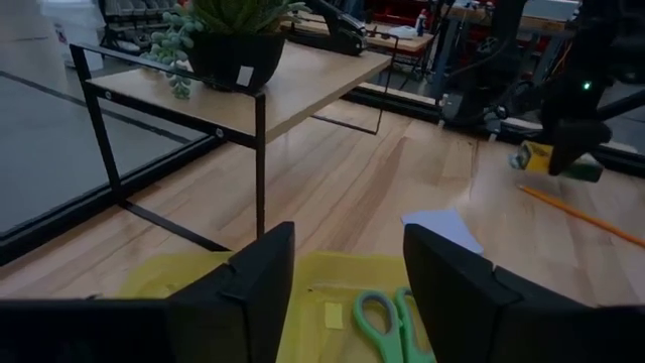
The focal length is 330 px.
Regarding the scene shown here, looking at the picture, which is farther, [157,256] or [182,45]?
[157,256]

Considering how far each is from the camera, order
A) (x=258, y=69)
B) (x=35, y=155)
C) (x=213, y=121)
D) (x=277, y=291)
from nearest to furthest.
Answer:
(x=277, y=291), (x=213, y=121), (x=258, y=69), (x=35, y=155)

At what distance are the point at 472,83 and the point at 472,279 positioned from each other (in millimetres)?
682

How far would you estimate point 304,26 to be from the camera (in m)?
0.57

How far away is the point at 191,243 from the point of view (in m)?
0.36

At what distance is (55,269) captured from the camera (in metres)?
0.31

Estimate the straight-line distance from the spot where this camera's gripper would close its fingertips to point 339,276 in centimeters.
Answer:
22.7

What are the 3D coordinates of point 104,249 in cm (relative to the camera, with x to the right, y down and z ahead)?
(-23.0, 6.7, 33.8)

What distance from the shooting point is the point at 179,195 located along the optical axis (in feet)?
1.40

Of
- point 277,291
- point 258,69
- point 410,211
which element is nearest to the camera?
point 277,291

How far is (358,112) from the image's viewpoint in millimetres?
758

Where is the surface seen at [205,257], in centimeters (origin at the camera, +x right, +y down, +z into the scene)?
(-12.0, 7.3, 32.7)

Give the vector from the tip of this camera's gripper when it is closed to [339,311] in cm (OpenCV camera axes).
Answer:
(0.3, 9.9, 19.5)

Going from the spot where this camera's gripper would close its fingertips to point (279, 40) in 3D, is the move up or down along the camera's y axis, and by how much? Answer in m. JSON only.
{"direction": "up", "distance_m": 0.162}

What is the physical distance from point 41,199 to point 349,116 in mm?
1740

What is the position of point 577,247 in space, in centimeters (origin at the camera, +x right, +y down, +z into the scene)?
(33.4, 8.2, 42.5)

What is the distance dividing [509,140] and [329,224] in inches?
20.17

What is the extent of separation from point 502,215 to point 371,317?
284 mm

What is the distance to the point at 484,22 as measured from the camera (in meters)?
1.89

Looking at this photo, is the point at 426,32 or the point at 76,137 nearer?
the point at 76,137

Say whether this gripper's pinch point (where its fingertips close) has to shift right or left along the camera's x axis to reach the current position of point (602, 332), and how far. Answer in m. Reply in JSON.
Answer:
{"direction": "right", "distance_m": 0.024}

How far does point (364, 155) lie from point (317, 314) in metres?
0.34

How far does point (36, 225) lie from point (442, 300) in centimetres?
41.4

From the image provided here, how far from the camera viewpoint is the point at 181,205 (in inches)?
16.14

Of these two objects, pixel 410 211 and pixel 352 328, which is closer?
pixel 352 328

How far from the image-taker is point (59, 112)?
7.972 ft

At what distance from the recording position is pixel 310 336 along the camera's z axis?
0.919 feet
